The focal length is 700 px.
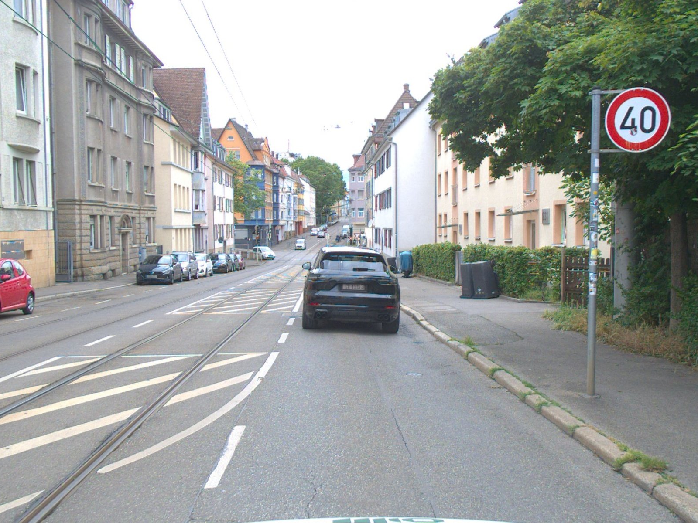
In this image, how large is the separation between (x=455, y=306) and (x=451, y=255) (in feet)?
37.8

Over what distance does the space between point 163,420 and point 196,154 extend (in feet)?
199

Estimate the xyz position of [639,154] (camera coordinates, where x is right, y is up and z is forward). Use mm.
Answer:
(3507, 1227, 8473)

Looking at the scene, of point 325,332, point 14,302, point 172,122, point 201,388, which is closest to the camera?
point 201,388

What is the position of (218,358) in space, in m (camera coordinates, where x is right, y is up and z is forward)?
(-1.89, -1.35, 10.25)

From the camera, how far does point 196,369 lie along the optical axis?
9.51 metres

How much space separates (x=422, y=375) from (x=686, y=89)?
4.43 meters

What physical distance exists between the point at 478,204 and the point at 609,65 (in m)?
28.8

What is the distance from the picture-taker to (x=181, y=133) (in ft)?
182

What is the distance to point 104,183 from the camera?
3652 cm

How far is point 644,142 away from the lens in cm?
684

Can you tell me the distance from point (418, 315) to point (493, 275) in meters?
4.80

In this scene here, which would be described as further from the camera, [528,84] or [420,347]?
[420,347]

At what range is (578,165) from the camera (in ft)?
30.9

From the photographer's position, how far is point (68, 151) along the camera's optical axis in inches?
1328

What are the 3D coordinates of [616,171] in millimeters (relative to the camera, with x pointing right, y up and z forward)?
(4082, 1313, 10715)

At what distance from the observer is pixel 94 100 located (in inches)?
1400

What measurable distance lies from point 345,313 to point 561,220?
43.6 feet

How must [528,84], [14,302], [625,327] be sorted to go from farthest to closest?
[14,302] → [625,327] → [528,84]

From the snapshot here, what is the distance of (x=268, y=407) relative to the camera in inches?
276

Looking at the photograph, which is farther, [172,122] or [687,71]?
[172,122]

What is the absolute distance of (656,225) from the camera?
39.6 feet

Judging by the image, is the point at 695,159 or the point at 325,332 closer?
the point at 695,159
